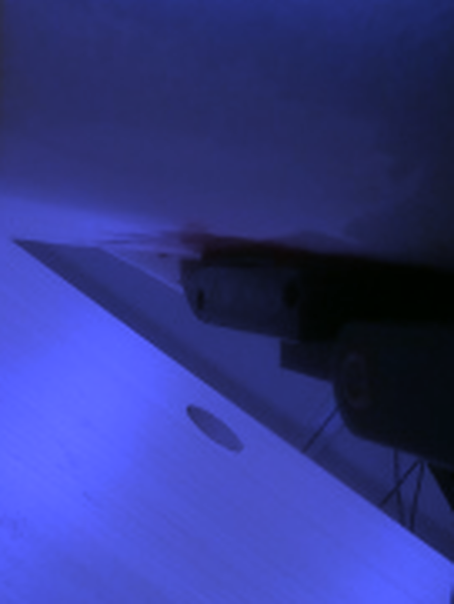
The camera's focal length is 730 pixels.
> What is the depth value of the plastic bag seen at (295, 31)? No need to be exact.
About 56 millimeters
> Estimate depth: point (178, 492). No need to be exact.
About 437 millimeters
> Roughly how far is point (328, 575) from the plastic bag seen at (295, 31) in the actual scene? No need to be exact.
About 462 millimeters
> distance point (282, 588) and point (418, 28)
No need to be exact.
About 400 millimeters
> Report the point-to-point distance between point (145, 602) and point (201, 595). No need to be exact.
About 43 millimeters
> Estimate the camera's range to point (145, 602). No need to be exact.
About 317 millimeters
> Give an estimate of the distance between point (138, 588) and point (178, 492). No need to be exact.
About 117 millimeters
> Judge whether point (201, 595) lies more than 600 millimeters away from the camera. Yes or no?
No
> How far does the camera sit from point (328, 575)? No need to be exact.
About 472 millimeters
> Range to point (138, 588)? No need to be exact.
About 322 millimeters
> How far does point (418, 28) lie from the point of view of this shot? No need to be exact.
About 59 millimeters
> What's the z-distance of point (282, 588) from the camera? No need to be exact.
About 415 millimeters
